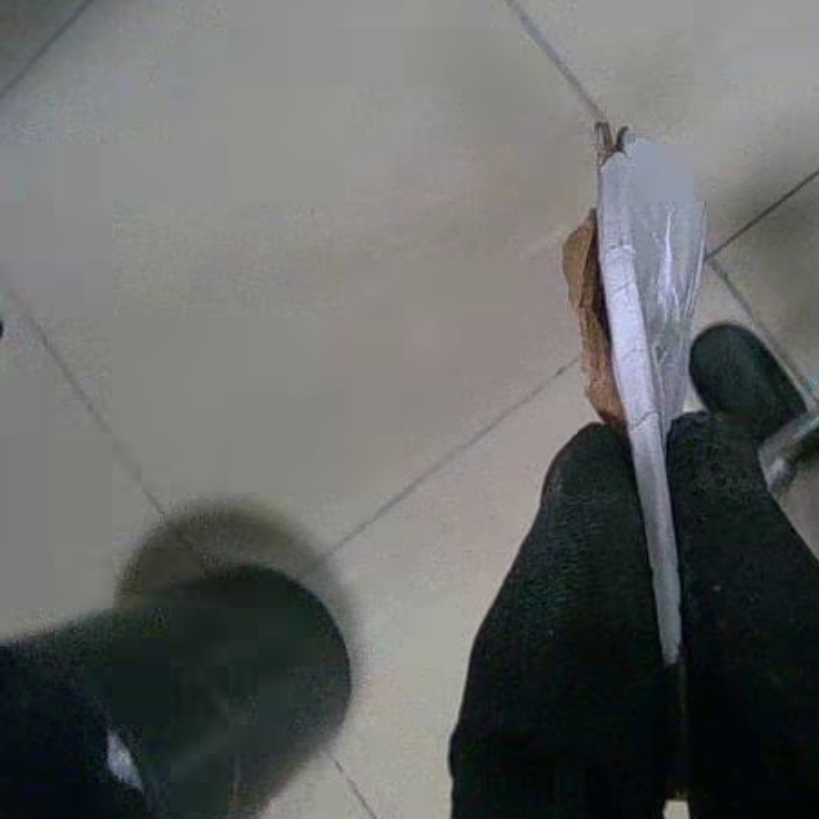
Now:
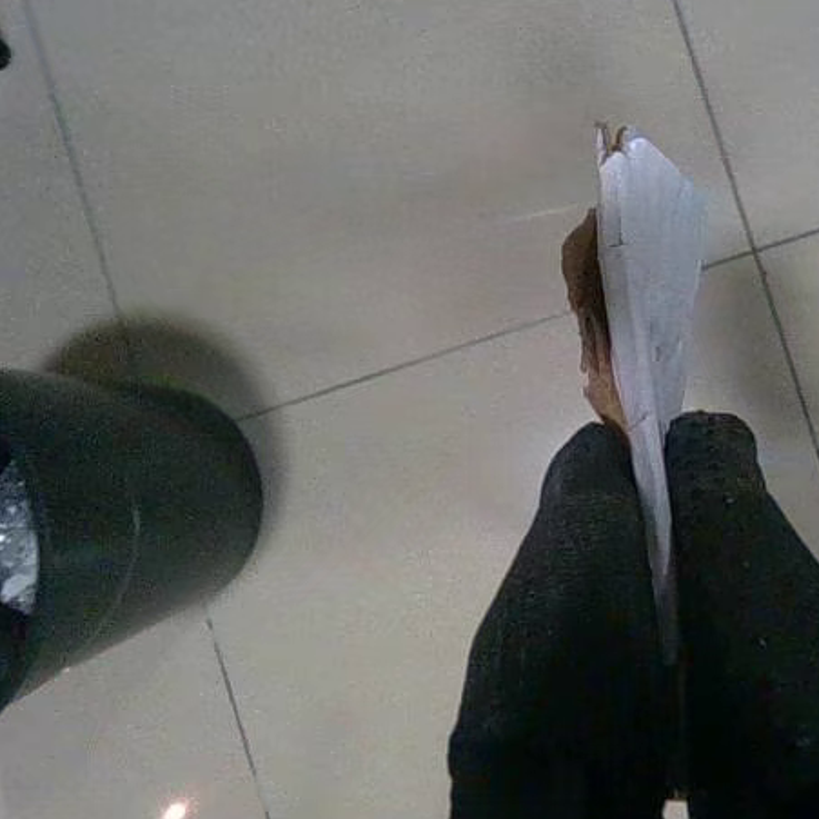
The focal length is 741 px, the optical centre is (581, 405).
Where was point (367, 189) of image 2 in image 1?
[334, 329]
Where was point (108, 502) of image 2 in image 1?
[195, 709]
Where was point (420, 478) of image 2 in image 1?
[476, 573]
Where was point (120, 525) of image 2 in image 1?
[214, 724]
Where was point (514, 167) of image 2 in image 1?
[455, 260]
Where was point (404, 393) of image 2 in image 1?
[433, 500]
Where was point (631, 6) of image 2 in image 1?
[505, 71]
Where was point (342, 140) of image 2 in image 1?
[296, 293]
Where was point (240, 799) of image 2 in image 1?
out of view
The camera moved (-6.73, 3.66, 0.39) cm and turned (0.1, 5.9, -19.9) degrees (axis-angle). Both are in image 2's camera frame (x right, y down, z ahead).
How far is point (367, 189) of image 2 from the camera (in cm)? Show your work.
In image 1: (334, 329)
Lens distortion: small
With the camera's turn undone = (334, 329) rotated by (-0.1, -5.9, 19.9) degrees = (290, 231)
Parallax in x = 290 - 367 = -77 px
Pixels from centre = 290 - 581 = -291 px
Depth = (focal length * move right - pixels from centre * move ahead) / parallax = (741 * (-6.73) - (-291) * 0.39) / (-77) = (-4986.93 - (-113.49)) / (-77) = -4873.44 / (-77) = 63.3 cm
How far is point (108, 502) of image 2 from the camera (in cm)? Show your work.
In image 1: (195, 709)
Lens distortion: small
With the camera's turn undone = (195, 709) rotated by (-0.1, -5.9, 19.9) degrees = (4, 558)
Parallax in x = 4 - 108 = -104 px
Pixels from centre = 4 - 581 = -577 px
Depth = (focal length * move right - pixels from centre * move ahead) / parallax = (741 * (-6.73) - (-577) * 0.39) / (-104) = (-4986.93 - (-225.03)) / (-104) = -4761.9 / (-104) = 45.8 cm
